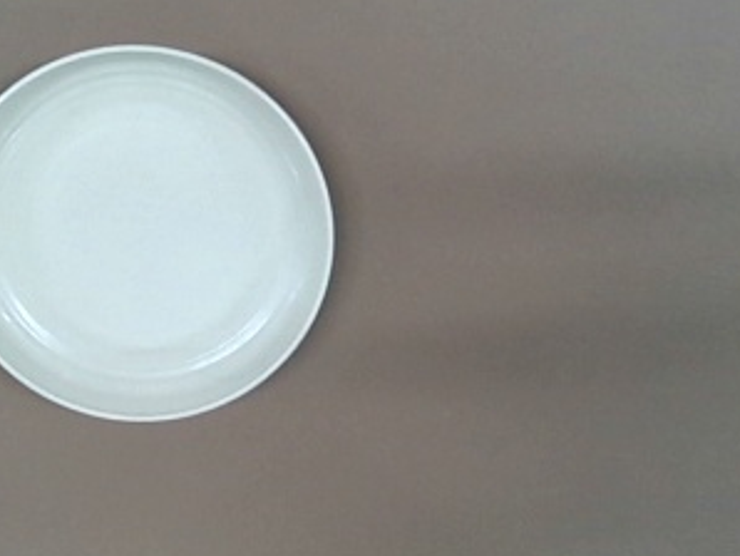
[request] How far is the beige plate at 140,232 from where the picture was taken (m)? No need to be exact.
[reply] That's 0.50 meters.
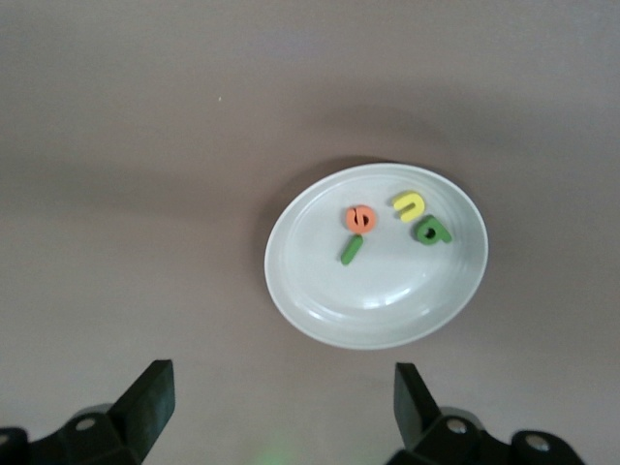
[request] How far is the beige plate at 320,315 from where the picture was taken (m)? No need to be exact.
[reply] That's 0.38 meters.
